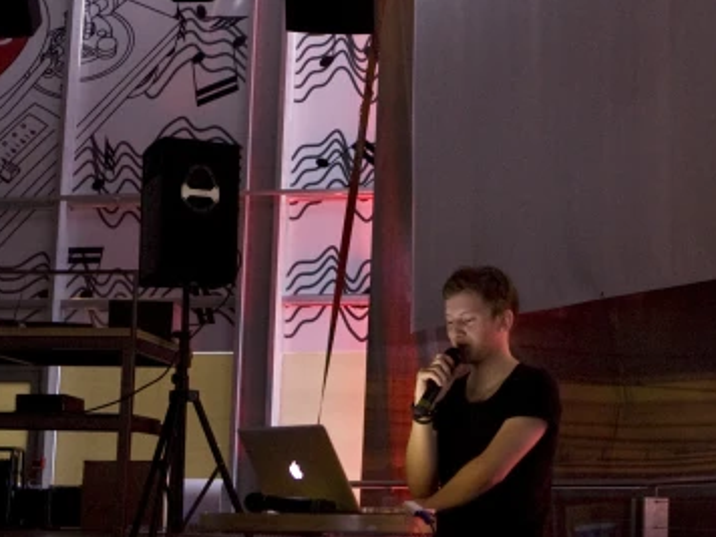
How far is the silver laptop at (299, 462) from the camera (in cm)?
357.2
